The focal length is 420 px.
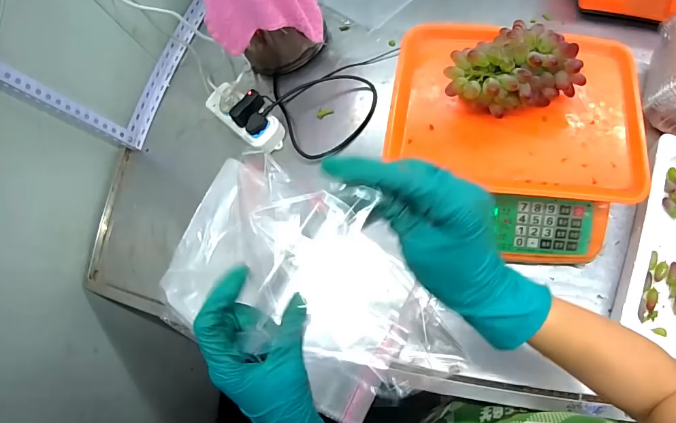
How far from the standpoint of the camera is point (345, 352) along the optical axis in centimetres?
50.3

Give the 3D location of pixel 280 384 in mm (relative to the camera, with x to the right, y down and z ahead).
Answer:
(-41, 109, 253)

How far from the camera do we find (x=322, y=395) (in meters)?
0.502

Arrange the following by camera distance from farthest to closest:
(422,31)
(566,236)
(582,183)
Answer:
(422,31) > (566,236) > (582,183)

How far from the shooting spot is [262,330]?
0.258 meters

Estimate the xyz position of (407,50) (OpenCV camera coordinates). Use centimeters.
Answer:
(7.8, -20.7, 50.3)

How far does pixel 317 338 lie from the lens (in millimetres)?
520

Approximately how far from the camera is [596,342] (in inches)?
9.02

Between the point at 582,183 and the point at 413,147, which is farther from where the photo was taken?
the point at 413,147

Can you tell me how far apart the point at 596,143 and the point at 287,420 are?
1.374 ft

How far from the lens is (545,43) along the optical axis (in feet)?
1.247

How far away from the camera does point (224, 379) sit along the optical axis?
0.245 metres

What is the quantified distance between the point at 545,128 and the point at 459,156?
10.6 centimetres

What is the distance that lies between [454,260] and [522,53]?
285mm

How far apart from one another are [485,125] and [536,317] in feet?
0.898

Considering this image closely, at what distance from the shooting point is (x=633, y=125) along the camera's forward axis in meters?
0.388

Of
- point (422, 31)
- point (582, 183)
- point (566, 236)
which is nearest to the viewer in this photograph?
point (582, 183)

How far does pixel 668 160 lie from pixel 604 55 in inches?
6.71

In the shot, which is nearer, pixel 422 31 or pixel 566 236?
pixel 566 236

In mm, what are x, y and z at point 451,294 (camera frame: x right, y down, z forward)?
(64, 48, 230)

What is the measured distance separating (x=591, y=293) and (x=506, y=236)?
0.142m

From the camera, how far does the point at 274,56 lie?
68.7cm
